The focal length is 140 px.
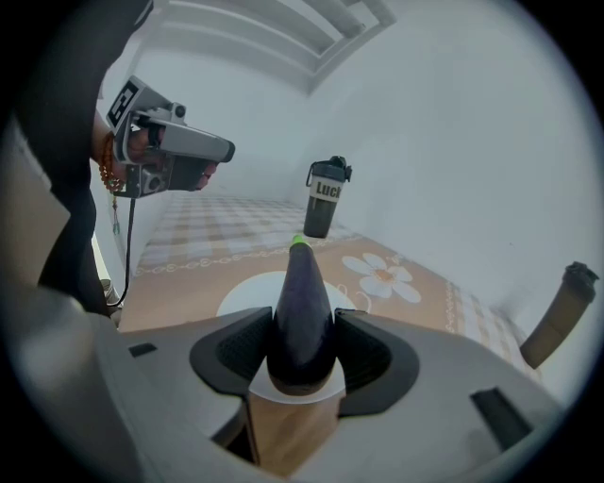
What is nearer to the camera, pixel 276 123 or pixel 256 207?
pixel 256 207

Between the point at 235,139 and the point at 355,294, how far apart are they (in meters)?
0.821

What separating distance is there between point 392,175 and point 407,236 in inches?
8.34

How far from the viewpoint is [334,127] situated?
57.4 cm

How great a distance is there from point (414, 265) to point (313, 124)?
832 mm

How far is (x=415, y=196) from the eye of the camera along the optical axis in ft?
1.222

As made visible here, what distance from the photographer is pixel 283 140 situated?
72.8 centimetres

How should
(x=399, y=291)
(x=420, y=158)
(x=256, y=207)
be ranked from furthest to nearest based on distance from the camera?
(x=256, y=207) → (x=420, y=158) → (x=399, y=291)

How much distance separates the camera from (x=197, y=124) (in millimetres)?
460

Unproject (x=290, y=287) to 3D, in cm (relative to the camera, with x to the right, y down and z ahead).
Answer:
(-1.0, 3.9, 11.3)

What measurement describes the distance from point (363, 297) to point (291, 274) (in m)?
0.149

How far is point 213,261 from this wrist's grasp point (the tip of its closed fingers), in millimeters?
175

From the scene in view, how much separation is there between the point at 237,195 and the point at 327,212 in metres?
0.582

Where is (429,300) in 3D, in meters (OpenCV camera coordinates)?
(0.256, 0.124, 0.217)

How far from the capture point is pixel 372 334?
0.204 ft

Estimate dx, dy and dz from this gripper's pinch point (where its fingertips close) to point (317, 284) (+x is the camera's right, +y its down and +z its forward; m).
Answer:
(0.020, -0.015, 0.010)

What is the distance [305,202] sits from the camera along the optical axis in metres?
0.765

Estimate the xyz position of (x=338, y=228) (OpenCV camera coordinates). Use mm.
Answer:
(135, -40, 529)

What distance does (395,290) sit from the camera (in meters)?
0.239

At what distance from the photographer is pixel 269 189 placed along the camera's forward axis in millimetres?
812

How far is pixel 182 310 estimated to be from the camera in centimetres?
12.1

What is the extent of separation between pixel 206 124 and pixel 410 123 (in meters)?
0.843

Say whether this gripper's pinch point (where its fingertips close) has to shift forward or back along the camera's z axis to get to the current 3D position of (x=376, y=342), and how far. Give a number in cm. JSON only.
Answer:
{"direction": "back", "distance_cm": 4.9}

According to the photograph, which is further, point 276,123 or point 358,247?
point 276,123

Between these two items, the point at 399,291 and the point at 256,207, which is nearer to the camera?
the point at 399,291

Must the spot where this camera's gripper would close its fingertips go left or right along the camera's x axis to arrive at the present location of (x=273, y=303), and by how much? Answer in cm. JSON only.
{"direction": "left", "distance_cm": 2.8}

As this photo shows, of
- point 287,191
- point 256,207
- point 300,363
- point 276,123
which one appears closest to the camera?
point 300,363
